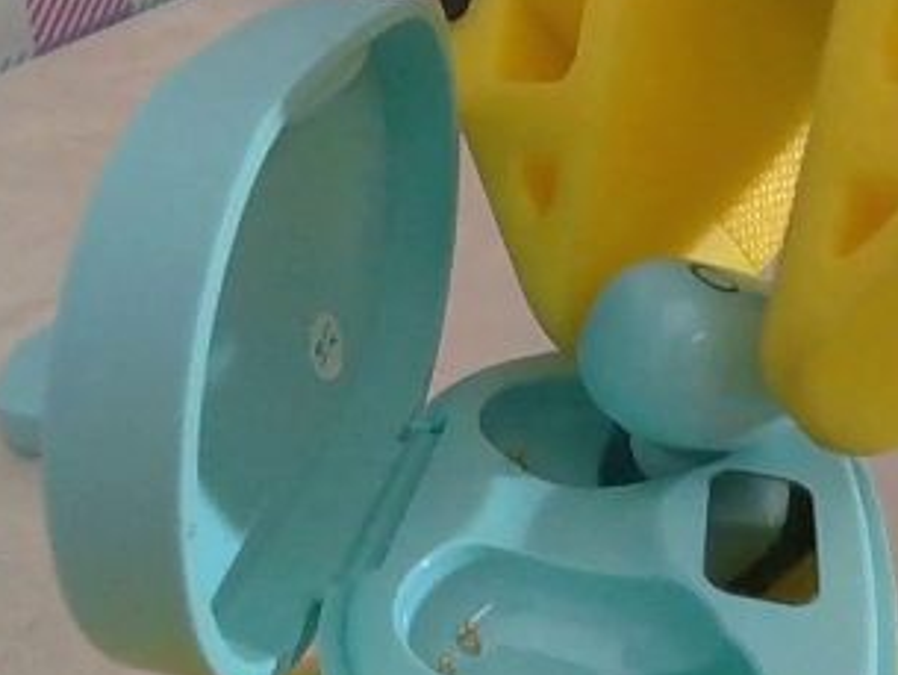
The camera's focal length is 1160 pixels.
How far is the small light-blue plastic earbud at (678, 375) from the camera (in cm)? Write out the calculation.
True size: about 1.5 cm
Edge pixels: (663, 260), (688, 450)
Size in pixels = sqrt((688 - 663)^2 + (450 - 260)^2) = 192 px
Distance from the camera = focal length * true size / size in pixels = 1160 * 1.5 / 192 = 9.1 cm
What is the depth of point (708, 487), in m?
0.09
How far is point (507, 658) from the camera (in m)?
0.08
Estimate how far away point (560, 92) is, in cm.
9.8
